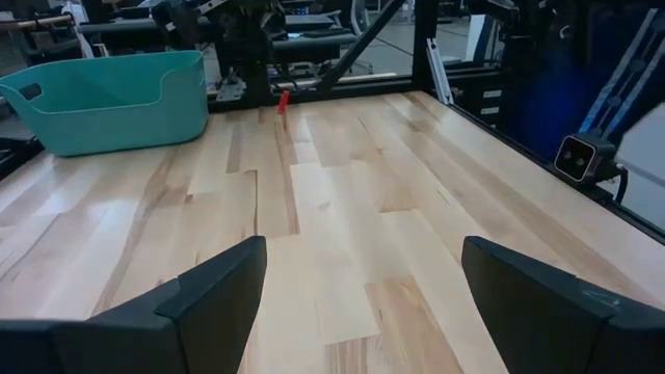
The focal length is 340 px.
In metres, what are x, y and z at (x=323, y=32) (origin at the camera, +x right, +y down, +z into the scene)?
(-0.039, -0.520, 1.107)

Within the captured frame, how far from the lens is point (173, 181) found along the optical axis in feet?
1.474

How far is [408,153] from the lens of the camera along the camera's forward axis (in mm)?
485

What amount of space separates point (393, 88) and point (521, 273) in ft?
2.350

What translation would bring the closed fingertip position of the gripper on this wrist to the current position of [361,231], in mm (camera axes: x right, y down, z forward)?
(16, 22, 232)

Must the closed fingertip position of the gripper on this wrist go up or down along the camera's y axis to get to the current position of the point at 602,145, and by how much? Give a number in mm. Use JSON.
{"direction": "up", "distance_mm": 66}

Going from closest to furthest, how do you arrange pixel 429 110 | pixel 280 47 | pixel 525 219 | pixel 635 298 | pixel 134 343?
pixel 134 343 → pixel 635 298 → pixel 525 219 → pixel 429 110 → pixel 280 47

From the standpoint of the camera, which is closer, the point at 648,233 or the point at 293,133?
the point at 648,233

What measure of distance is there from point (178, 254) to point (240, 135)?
295 millimetres

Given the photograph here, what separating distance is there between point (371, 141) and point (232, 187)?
0.736 ft

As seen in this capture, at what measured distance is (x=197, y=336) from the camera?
0.066 metres

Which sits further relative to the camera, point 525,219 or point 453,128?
point 453,128

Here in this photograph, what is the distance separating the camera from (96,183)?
1.488 feet

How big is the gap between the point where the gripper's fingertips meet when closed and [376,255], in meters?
0.208

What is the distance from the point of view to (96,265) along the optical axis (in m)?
0.318

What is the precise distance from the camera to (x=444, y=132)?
54.2 centimetres

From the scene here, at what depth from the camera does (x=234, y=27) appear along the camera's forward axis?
0.600 meters

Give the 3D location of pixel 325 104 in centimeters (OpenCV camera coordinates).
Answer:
(-2.0, -17.9, 70.3)

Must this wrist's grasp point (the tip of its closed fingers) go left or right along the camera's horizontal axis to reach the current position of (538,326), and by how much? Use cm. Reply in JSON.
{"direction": "right", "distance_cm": 3.4}

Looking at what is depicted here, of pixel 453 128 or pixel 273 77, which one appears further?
pixel 273 77

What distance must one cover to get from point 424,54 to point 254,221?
0.556 meters

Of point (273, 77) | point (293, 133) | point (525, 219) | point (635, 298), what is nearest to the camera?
point (635, 298)

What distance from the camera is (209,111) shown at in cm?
68.4

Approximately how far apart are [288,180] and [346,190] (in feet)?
0.266

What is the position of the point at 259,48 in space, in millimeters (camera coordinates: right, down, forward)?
(-145, -270, 637)

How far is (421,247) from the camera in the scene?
0.316 m

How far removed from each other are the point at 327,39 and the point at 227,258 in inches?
42.58
